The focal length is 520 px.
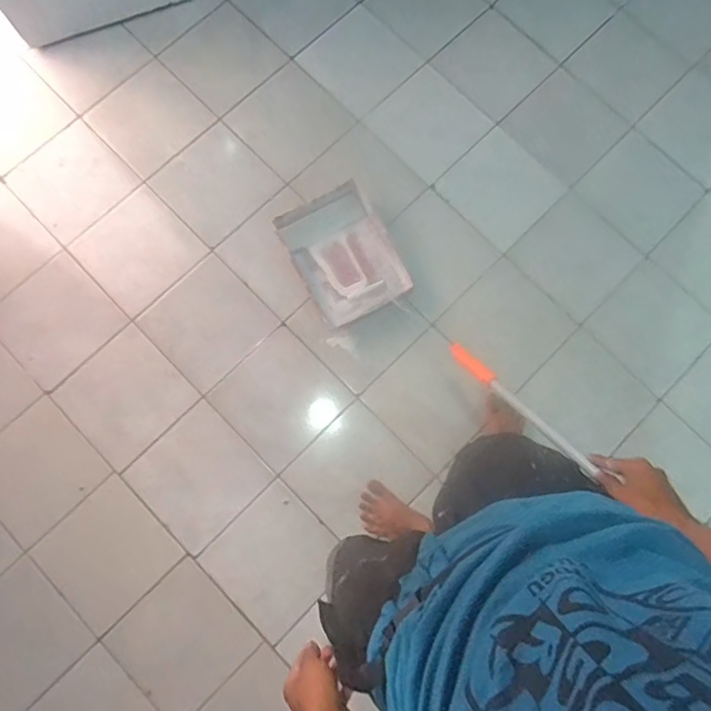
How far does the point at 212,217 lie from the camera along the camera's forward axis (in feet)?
5.13

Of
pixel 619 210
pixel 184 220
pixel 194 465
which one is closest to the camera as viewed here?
pixel 194 465

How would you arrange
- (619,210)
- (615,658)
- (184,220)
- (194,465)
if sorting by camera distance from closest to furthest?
(615,658) < (194,465) < (184,220) < (619,210)

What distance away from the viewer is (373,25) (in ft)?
5.62

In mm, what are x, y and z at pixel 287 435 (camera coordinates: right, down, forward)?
(-189, 223, 1449)

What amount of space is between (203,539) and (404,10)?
1.75 metres

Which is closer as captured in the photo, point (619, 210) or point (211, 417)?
point (211, 417)

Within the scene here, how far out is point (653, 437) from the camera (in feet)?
4.98

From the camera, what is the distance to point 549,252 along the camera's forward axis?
4.990 ft

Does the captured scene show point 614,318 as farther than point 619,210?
No

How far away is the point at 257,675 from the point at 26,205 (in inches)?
57.92

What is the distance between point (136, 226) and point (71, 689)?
125.5 cm

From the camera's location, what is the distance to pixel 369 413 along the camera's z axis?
4.813 feet

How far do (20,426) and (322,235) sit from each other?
3.218ft

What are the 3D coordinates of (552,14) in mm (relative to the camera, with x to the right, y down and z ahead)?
(699, -1213, 1853)

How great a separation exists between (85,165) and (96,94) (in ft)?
0.80

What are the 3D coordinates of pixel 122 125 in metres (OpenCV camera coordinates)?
(-0.727, -0.720, 1.628)

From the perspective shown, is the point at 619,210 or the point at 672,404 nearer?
the point at 672,404

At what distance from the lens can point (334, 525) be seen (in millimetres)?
1402

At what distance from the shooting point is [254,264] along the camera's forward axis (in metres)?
1.52

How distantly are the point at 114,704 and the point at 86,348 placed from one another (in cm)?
92.3

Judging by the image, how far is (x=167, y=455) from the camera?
1414mm

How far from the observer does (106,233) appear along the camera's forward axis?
1.55m
